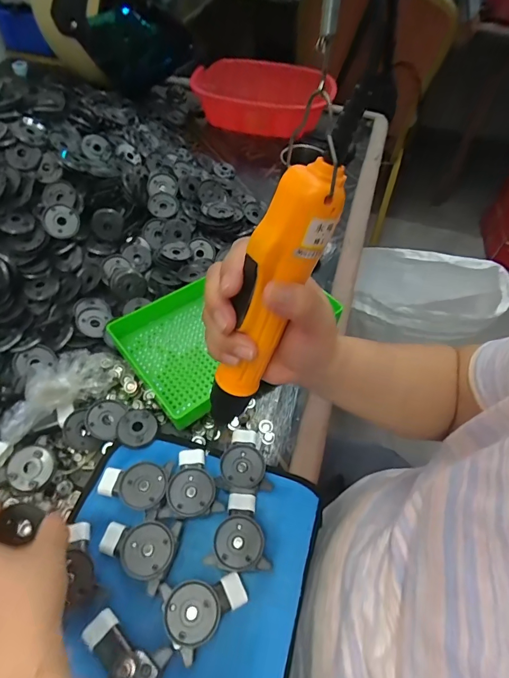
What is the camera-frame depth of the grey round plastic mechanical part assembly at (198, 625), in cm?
32.3
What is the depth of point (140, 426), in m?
0.41
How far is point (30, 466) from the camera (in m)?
0.36
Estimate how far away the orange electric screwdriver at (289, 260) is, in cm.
23.5
